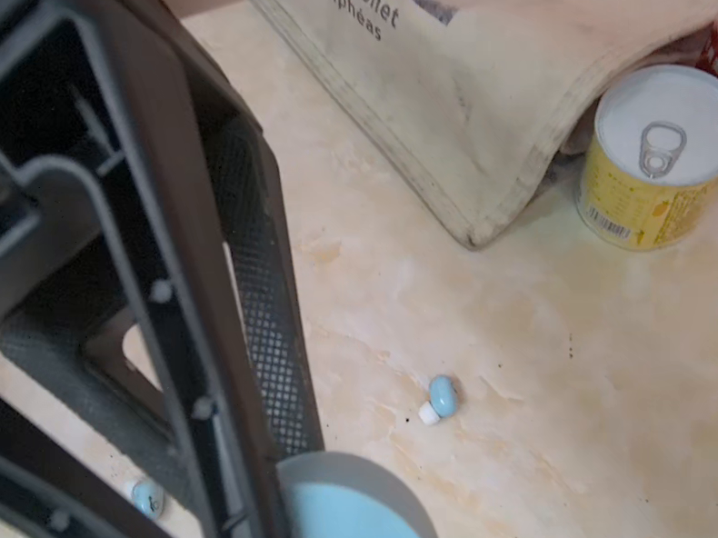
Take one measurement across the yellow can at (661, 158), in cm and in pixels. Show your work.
Actual size ≈ 6.9 cm
Edge pixels: (596, 116), (712, 192)
Size in the image = sqrt((712 - 596)^2 + (192 - 116)^2) = 139 px
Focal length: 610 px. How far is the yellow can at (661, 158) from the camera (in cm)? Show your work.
Depth = focal length * actual size / size in the image = 610 * 6.9 / 139 = 30.3 cm
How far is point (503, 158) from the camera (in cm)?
36.3
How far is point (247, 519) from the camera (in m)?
0.080
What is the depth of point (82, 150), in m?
0.073
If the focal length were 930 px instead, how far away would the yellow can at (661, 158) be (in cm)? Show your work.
Depth = focal length * actual size / size in the image = 930 * 6.9 / 139 = 46.2 cm
